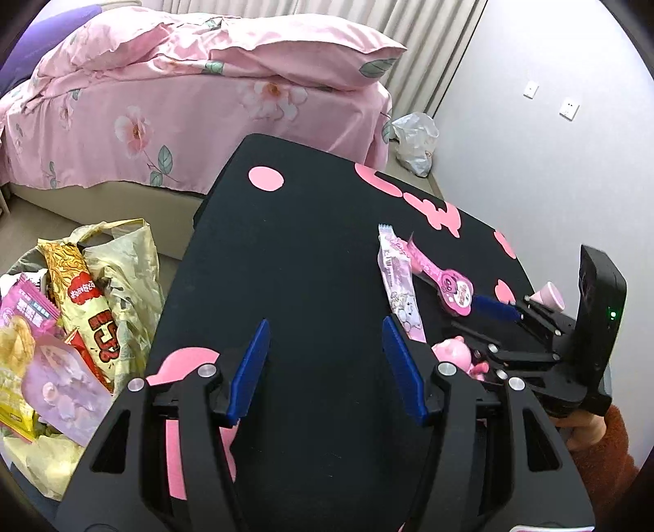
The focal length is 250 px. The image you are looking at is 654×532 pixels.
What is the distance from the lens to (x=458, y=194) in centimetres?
130.7

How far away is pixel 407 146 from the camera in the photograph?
5.121 ft

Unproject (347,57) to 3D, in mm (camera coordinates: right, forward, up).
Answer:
(33, 265, 284)

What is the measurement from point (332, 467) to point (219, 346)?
0.318 ft

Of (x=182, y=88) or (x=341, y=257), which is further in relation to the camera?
(x=182, y=88)

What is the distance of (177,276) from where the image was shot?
5.87 inches

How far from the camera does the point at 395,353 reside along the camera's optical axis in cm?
9.4

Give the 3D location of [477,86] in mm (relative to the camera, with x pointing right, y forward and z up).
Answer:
(1023, 1127, 1166)

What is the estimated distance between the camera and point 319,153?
32.8 centimetres

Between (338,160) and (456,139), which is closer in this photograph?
(338,160)

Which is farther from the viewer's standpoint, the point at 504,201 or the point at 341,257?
the point at 504,201

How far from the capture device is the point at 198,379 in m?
0.067

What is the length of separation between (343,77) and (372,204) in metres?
0.206

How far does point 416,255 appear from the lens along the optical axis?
251mm

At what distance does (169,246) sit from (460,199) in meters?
1.432

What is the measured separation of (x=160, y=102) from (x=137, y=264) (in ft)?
1.210

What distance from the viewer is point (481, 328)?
0.230m

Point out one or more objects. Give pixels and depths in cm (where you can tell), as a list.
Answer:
- yellow trash bag (122,278): 14.8 cm
- clear plastic bag (415,140)
- small pink cup (550,296)
- guitar-shaped wrapper (449,287): 22.3 cm
- lilac wrapper (399,282): 19.6 cm
